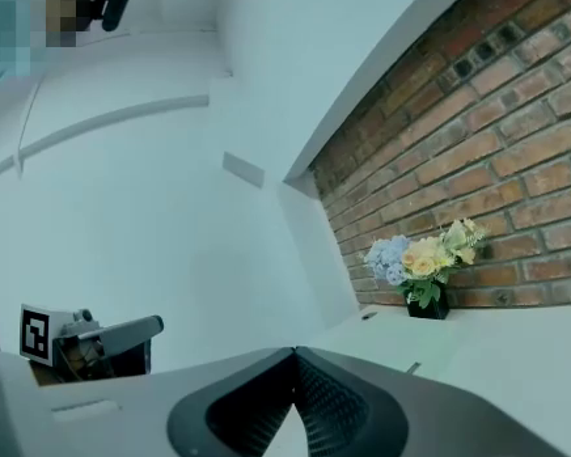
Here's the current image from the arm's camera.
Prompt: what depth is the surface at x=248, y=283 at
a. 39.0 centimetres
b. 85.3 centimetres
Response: b

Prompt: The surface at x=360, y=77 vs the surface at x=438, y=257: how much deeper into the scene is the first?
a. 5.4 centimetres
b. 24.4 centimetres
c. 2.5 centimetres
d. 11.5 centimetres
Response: d

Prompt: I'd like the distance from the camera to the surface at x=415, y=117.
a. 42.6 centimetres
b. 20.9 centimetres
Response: a

